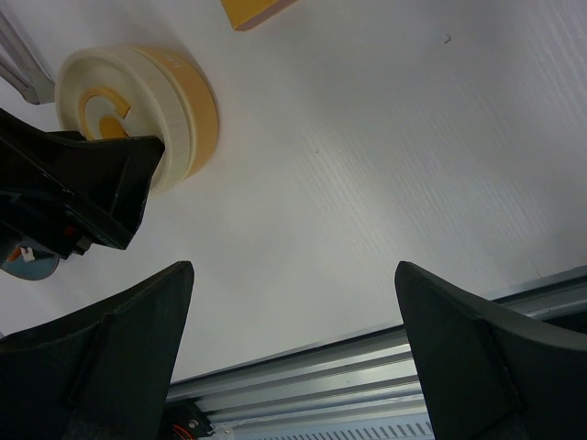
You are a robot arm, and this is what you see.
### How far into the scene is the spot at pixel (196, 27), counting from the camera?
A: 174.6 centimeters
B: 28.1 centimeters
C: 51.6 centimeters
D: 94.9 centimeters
B

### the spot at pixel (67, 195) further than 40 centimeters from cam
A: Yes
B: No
B

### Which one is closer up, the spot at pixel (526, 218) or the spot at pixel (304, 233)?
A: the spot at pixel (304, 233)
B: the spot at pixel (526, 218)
B

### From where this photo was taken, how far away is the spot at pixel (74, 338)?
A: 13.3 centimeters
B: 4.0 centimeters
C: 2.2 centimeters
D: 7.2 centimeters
D

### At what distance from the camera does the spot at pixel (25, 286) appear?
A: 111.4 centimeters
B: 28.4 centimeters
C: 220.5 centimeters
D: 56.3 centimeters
D

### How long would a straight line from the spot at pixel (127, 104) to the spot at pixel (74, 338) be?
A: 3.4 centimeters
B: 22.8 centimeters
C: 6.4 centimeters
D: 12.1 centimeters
B

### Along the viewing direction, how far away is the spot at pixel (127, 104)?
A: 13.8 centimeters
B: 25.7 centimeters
B

